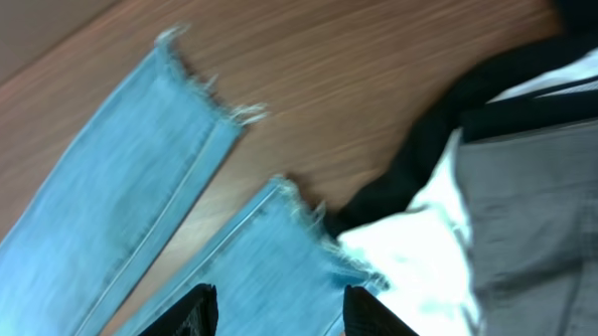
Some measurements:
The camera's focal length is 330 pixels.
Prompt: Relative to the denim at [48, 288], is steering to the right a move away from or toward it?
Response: away from

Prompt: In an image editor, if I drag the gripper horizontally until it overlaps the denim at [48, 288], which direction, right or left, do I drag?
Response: left

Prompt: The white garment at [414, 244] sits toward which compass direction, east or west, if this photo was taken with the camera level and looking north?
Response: east

